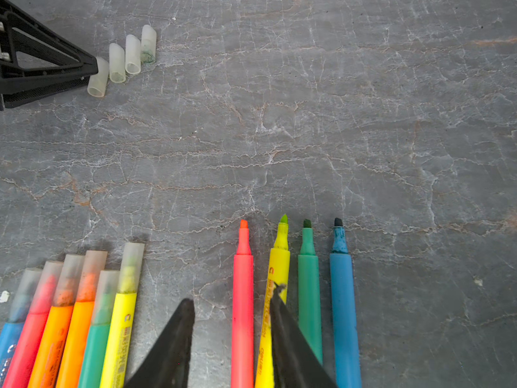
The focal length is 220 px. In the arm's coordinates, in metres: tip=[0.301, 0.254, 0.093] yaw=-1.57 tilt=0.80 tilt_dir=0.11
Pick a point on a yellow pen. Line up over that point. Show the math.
Yellow pen: pixel (119, 340)
Spot straight below the gripper: (237, 292)
Gap right in the picture ≈ -0.085 m
Gap up in the picture ≈ -0.029 m
Picture right, in the arm's axes = (cos(yaw), sin(yaw)) = (cos(-1.57), sin(-1.57)) = (0.001, -1.000)
Picture up, in the arm's axes = (-sin(yaw), cos(yaw)) = (1.000, 0.001)
Move = gap right × picture right + gap up × picture up = -0.085 × (0.001, -1.000) + (-0.029) × (1.000, 0.001) = (-0.029, 0.085) m
Goal = tip + move = (0.301, 0.254) + (-0.029, 0.085) = (0.272, 0.339) m
Length of the move = √((-0.029)² + 0.085²) = 0.090 m
Already lined up (within 0.02 m)? 0.090 ≥ 0.02, so no
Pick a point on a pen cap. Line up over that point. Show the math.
Pen cap: pixel (73, 260)
Spot straight below the gripper: (237, 292)
Gap right in the picture ≈ -0.131 m
Gap up in the picture ≈ 0.022 m
Picture right, in the arm's axes = (cos(yaw), sin(yaw)) = (cos(-1.57), sin(-1.57)) = (0.001, -1.000)
Picture up, in the arm's axes = (-sin(yaw), cos(yaw)) = (1.000, 0.001)
Move = gap right × picture right + gap up × picture up = -0.131 × (0.001, -1.000) + 0.022 × (1.000, 0.001) = (0.022, 0.131) m
Goal = tip + move = (0.301, 0.254) + (0.022, 0.131) = (0.323, 0.385) m
Length of the move = √(0.022² + 0.131²) = 0.133 m
Already lined up (within 0.02 m)? 0.133 ≥ 0.02, so no
